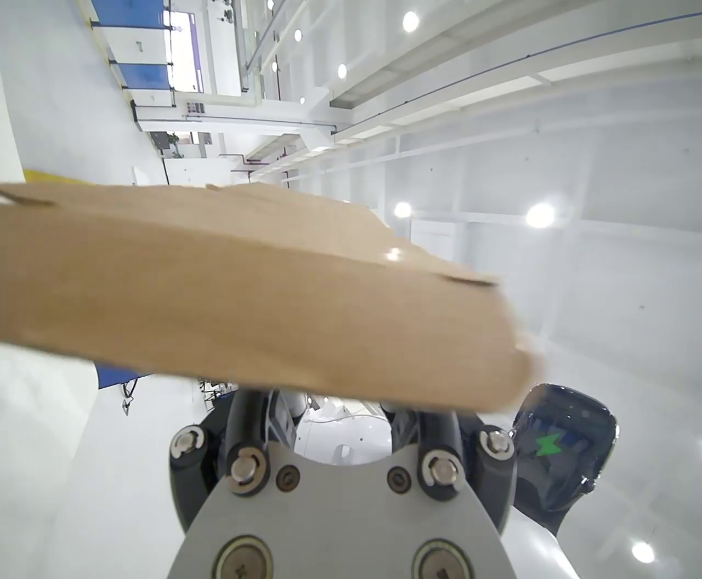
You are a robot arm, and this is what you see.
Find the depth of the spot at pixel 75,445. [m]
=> It's 0.35 metres away.
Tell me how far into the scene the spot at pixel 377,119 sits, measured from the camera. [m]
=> It's about 5.01 metres away.
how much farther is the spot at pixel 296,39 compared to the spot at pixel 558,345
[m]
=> Something like 1.53 metres.
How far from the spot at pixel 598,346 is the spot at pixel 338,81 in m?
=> Somewhere around 6.81 metres.
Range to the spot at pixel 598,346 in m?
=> Roughly 3.64 metres from the viewpoint.
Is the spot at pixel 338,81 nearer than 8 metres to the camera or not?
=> yes
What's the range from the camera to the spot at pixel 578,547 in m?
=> Somewhere near 3.89 metres.
